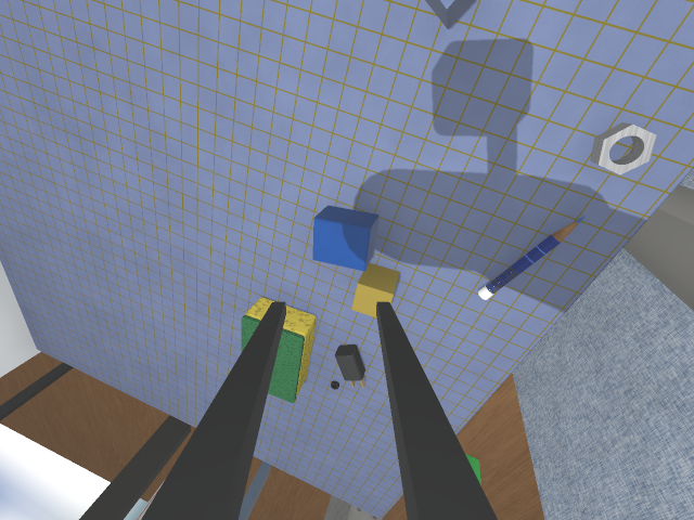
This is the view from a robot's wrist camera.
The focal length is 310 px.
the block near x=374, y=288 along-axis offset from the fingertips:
130 mm
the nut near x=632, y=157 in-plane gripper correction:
right by 185 mm; up by 30 mm
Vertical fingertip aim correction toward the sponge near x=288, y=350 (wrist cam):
down
